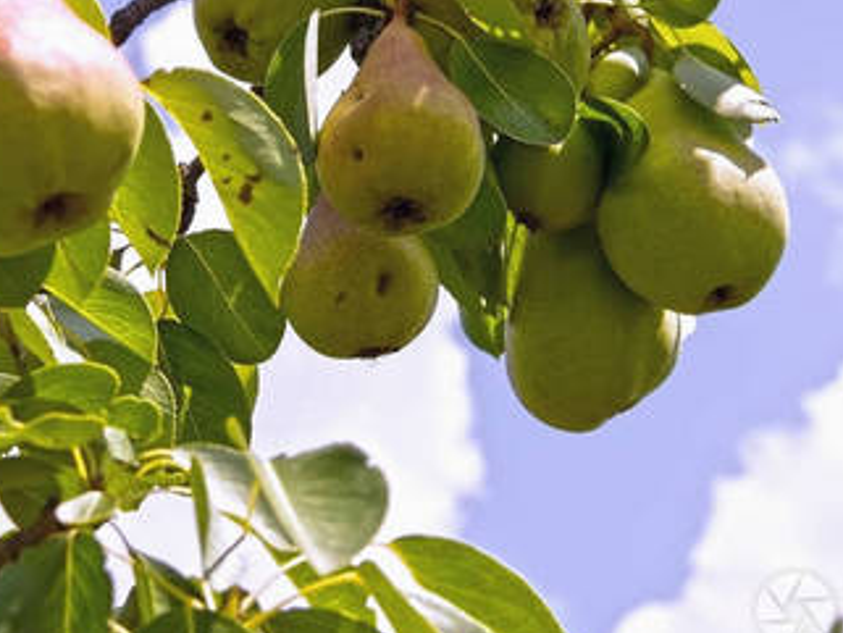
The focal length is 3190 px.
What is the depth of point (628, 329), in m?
0.99
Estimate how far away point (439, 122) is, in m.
0.87
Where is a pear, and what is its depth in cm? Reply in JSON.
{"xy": [1, 101], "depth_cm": 77.1}
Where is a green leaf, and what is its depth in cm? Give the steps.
Pixel: (242, 164)
Edge pixels: (190, 69), (287, 266)
Size in pixels = sqrt((287 - 190)^2 + (266 - 69)^2) = 220 px
Actual size ≈ 6.1 cm
Depth = focal length * actual size / size in pixels = 3190 * 6.1 / 220 = 88.5 cm
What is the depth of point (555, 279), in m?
0.99
